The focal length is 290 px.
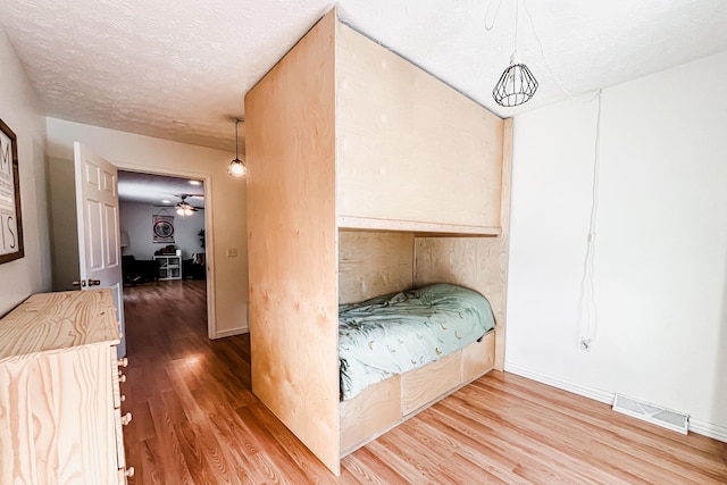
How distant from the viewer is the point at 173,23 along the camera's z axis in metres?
1.47

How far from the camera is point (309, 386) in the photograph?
163cm

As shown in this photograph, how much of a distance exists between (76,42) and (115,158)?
1.58 m

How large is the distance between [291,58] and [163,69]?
0.91 m

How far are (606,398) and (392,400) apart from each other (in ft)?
5.38

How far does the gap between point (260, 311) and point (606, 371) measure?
2591mm

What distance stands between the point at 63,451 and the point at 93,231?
6.55ft

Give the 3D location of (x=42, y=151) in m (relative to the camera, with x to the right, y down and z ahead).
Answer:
(-2.63, -0.75, 2.38)

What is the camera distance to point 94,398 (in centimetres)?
89

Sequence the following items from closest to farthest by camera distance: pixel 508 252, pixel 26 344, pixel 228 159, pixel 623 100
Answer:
1. pixel 26 344
2. pixel 623 100
3. pixel 508 252
4. pixel 228 159

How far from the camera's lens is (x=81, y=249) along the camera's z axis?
2.06 meters

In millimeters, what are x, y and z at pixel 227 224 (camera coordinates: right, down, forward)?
(-1682, -225, 3594)

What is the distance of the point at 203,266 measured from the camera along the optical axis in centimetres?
883

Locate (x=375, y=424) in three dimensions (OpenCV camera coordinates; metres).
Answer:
(0.07, 1.11, 1.77)

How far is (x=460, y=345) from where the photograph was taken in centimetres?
226

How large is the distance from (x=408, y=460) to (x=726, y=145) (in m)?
2.60

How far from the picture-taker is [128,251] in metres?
8.43

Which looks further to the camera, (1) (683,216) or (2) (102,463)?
(1) (683,216)

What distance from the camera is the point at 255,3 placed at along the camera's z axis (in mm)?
1338

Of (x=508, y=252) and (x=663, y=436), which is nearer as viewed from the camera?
(x=663, y=436)

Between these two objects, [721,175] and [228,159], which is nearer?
[721,175]

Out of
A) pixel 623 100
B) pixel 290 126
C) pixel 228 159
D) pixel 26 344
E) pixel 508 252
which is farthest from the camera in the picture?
pixel 228 159

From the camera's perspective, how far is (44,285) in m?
2.14
